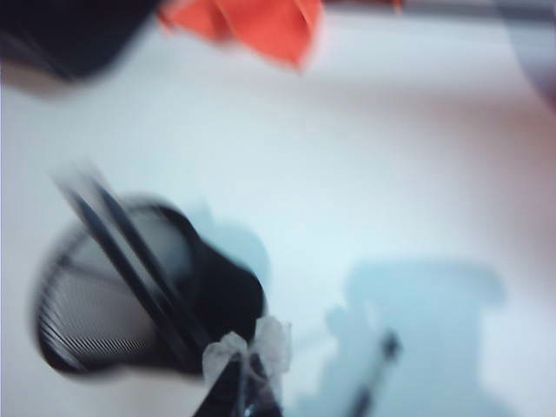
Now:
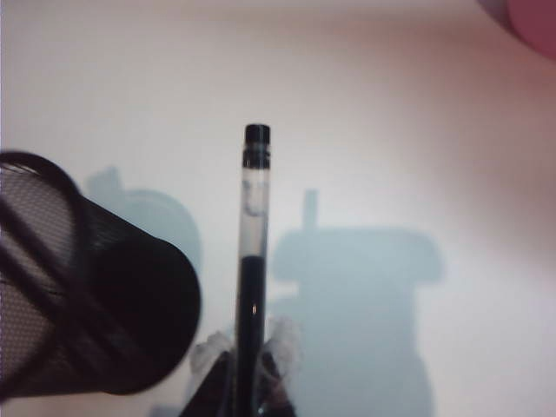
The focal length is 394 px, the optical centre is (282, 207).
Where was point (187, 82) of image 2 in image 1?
[269, 133]
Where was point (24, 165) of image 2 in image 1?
[156, 212]
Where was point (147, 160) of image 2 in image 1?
[234, 199]
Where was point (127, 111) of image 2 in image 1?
[219, 157]
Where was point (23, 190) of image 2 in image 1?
[155, 231]
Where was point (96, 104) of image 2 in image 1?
[195, 150]
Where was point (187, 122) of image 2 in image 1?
[268, 169]
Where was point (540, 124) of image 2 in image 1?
out of view
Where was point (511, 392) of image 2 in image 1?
out of view
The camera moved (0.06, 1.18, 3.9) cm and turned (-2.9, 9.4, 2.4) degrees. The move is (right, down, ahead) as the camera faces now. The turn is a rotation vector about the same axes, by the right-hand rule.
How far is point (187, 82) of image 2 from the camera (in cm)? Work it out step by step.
Match in image 1: (269, 133)
Lens distortion: small
With the camera's turn undone = (269, 133) rotated by (2.9, -9.4, -2.4) degrees = (199, 112)
Disparity in y = 112 − 82 = 30 px
Pixels from centre = 112 − 207 = -95 px
Depth = (focal length × move down − pixels from centre × move ahead) ÷ disparity = (394 × 1.18 − (-95) × 3.9) ÷ 30 = (464.92 − (-370.5)) ÷ 30 = 835.42 ÷ 30 = 27.8 cm
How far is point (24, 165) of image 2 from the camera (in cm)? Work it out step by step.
Match in image 1: (156, 212)
Lens distortion: small
With the camera's turn undone = (156, 212) rotated by (2.9, -9.4, -2.4) degrees = (80, 199)
Disparity in x = 80 − 24 = 56 px
Pixels from centre = 80 − 282 = -202 px
Depth = (focal length × move right − pixels from centre × move ahead) ÷ disparity = (394 × 0.06 − (-202) × 3.9) ÷ 56 = (23.64 − (-787.8)) ÷ 56 = 811.44 ÷ 56 = 14.5 cm
